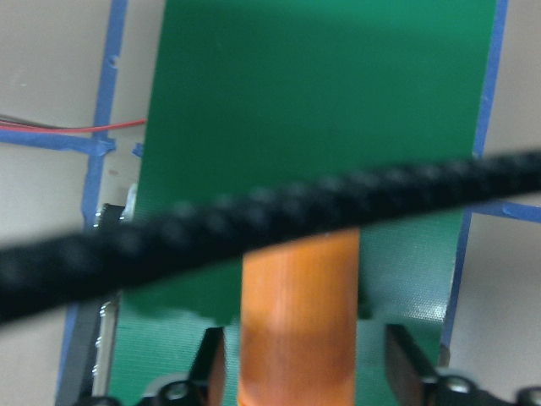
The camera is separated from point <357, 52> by 7 inches.
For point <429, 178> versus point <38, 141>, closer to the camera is point <429, 178>.
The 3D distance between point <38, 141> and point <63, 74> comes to 2 inches.
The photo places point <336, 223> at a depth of 6 inches.
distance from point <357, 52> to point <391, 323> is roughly 5 inches
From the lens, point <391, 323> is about 7 inches away.
